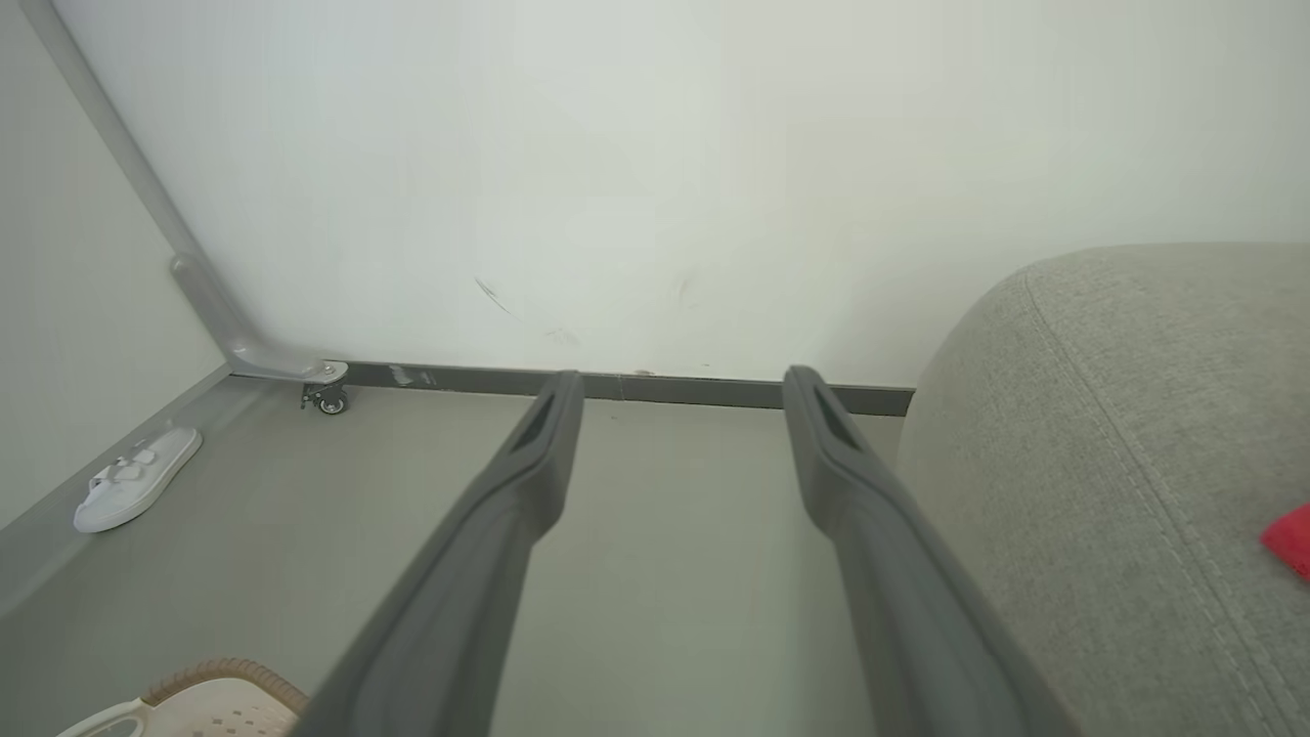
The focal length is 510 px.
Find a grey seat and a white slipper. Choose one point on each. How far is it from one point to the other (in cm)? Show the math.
Grey seat: at (1102, 464), depth ~ 19.3 cm
White slipper: at (129, 484), depth ~ 63.8 cm
Gap in the image plane ~ 86.7 cm
Depth gap = 63.8 - 19.3 = 44.5 cm
Distance = sqrt(gap in the image plane**2 + depth gap**2) = sqrt(86.7**2 + 44.5**2) = 97.5 cm
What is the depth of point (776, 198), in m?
0.506
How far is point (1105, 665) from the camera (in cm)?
16.2
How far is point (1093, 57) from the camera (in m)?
0.378
